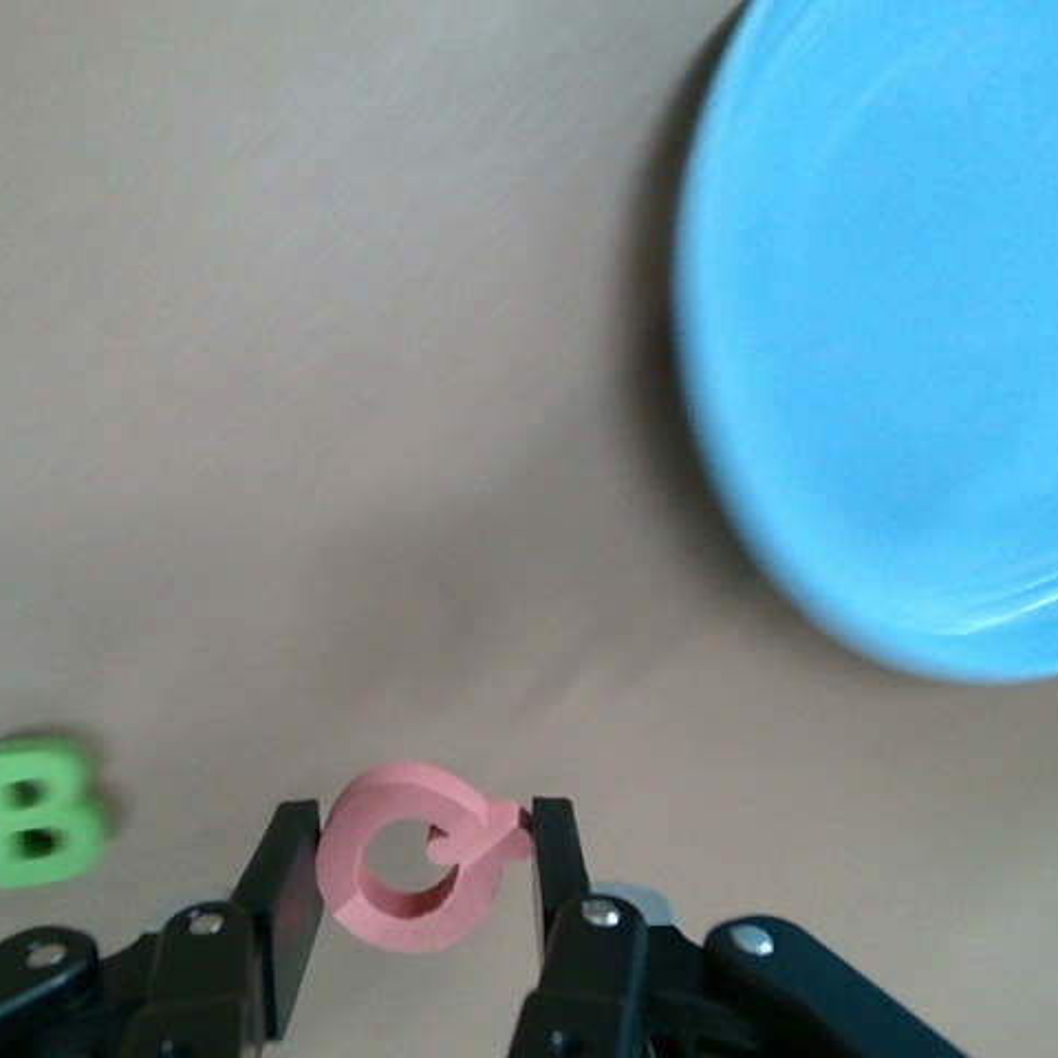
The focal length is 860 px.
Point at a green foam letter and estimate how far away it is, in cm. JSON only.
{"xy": [36, 821], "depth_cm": 18.3}
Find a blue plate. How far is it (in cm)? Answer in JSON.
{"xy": [926, 258], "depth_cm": 20.9}
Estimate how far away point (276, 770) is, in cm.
20.1
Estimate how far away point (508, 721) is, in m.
0.211
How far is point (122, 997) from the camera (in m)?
0.106
